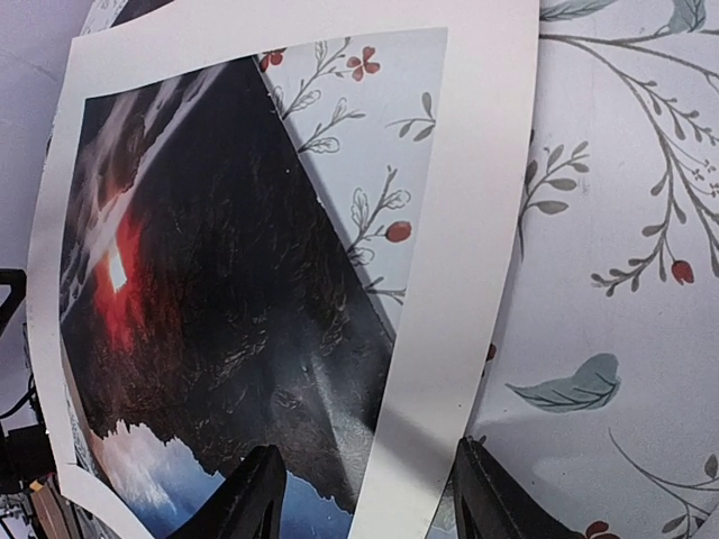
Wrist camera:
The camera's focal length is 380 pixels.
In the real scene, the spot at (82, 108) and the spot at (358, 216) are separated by 0.304 m, point to point.
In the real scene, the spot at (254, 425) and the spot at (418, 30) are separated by 0.148 m, point to point.
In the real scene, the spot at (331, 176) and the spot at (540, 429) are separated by 0.093 m, point to point.
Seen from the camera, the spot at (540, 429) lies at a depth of 0.084 m.
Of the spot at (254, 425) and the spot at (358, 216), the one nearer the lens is the spot at (358, 216).
